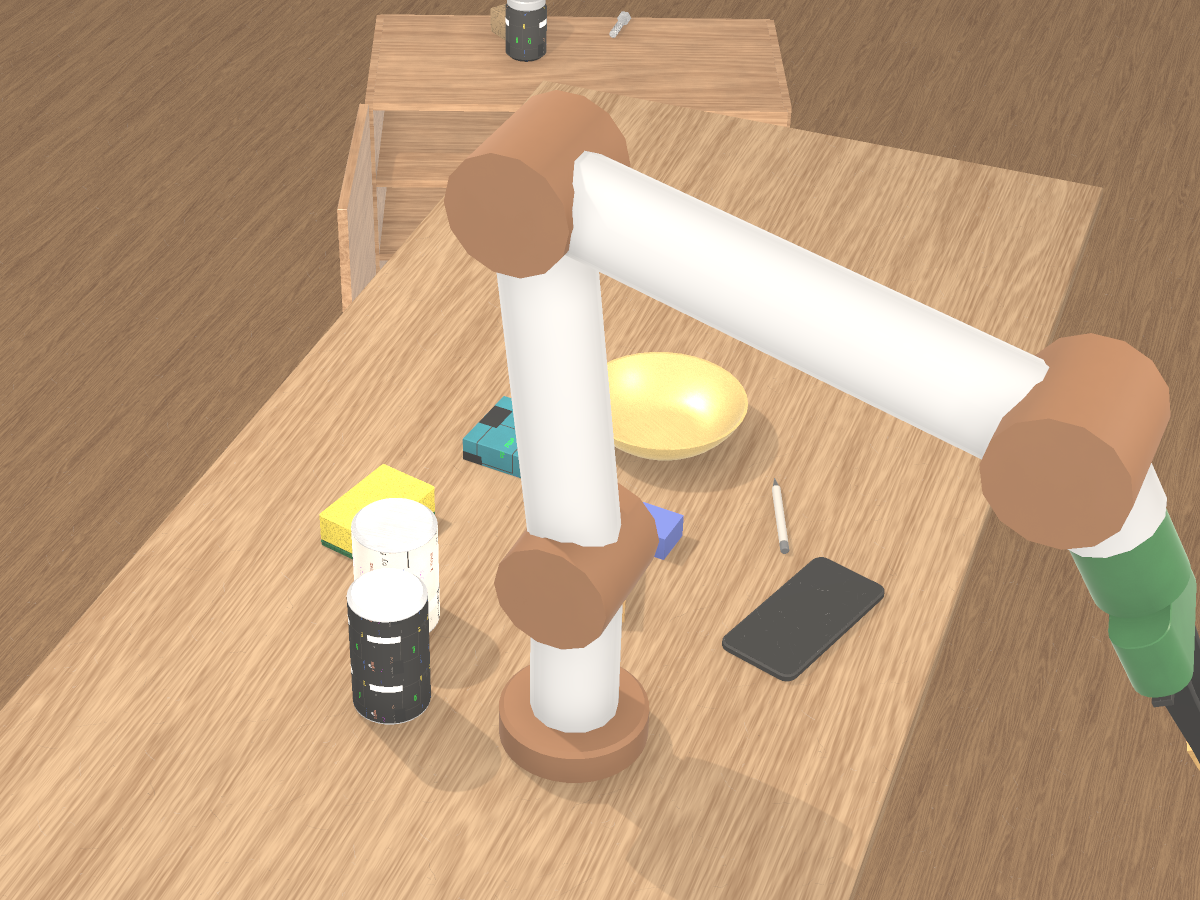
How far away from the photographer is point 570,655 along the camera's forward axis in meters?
1.690

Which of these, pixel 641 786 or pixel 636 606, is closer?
pixel 641 786

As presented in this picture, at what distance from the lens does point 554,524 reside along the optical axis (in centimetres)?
161.8

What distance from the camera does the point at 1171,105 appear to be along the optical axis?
4.733 meters

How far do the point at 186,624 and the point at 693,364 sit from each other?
0.590 meters

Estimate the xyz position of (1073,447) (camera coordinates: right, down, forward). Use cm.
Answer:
(28.3, -0.1, 127.7)

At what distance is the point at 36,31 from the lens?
488.7cm

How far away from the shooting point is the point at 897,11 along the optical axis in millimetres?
5087

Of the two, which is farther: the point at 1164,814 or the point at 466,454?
the point at 1164,814

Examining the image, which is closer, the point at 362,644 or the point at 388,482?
the point at 362,644

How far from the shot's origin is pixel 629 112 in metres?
2.681

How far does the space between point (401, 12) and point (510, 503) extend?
318.9 cm

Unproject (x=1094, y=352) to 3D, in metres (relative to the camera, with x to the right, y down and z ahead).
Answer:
(0.308, -0.061, 1.331)

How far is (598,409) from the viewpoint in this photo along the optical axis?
1.574 metres

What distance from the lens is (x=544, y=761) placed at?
1.730m

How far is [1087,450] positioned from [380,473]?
0.887 meters

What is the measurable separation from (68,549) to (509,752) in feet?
5.977
